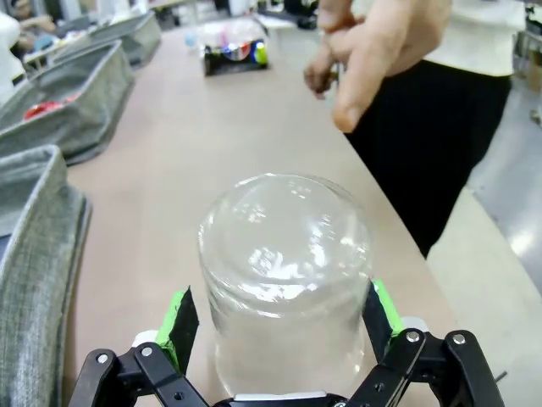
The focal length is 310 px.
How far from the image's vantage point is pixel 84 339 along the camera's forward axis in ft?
0.580

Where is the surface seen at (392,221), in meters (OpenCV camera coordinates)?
(0.099, 0.009, 0.239)

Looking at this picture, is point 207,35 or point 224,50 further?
point 207,35

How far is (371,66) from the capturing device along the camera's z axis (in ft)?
0.441

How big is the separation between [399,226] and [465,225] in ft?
4.657

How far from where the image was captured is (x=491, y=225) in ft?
4.341

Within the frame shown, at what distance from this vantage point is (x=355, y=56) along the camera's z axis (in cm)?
13.7

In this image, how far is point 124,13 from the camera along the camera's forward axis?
70.53 inches

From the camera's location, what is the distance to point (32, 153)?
9.11 inches

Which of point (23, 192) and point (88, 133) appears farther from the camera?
point (88, 133)

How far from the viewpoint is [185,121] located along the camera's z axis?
1.235 ft

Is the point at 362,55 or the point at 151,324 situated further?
the point at 151,324

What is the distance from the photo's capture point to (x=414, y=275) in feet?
0.662

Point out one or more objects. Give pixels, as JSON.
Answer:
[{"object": "cup", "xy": [284, 247]}]

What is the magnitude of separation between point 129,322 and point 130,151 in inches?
8.73

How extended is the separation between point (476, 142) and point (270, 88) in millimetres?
319

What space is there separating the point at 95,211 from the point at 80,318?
117 mm

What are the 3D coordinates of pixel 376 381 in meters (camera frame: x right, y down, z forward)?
(0.030, 0.047, 0.074)
